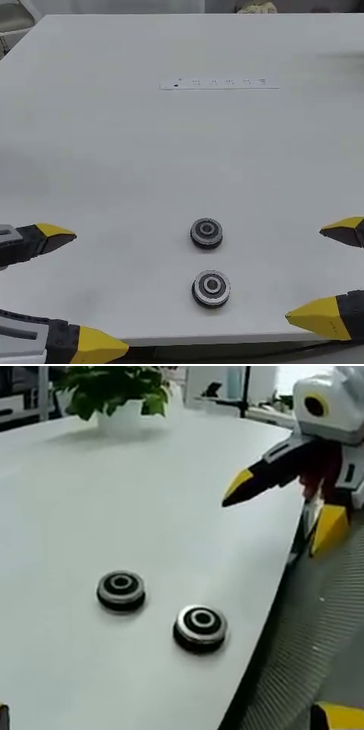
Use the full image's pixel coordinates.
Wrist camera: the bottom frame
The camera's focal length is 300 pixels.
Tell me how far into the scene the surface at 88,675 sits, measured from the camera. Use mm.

198 mm.

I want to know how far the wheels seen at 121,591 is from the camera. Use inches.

10.0 in.

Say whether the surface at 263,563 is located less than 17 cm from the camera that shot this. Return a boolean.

False

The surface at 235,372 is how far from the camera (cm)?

190.8 cm.

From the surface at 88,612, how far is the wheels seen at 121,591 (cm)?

3.7 cm.

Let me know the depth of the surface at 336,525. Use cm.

22.3 cm.

